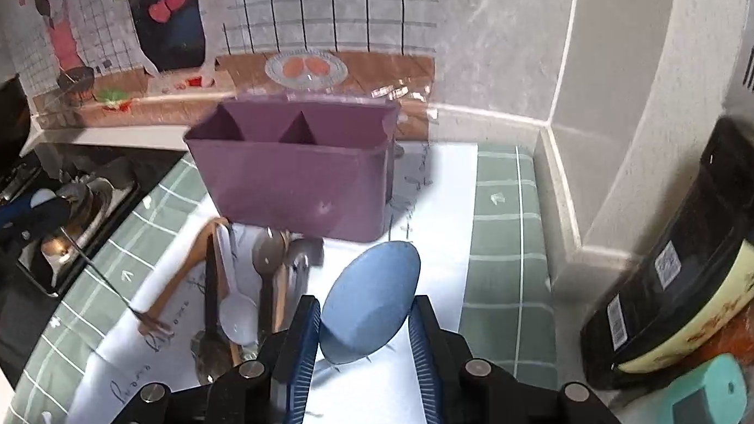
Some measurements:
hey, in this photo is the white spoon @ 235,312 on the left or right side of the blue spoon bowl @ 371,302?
left
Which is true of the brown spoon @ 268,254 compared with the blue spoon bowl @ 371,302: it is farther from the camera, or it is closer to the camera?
farther
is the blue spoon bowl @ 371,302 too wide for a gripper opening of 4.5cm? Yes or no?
no
